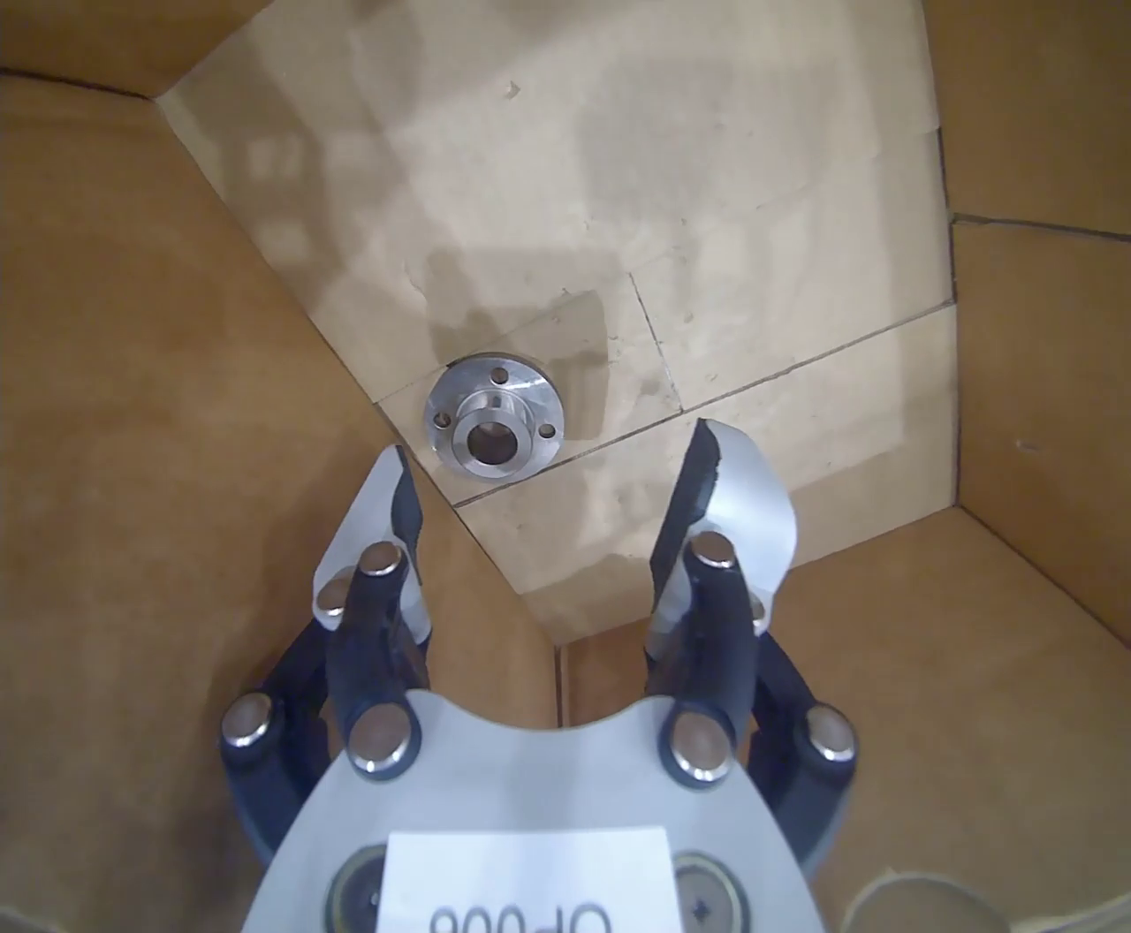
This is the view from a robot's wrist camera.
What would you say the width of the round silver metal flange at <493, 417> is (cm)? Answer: 5.5cm
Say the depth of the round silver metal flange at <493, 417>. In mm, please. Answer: I'd say 158mm.
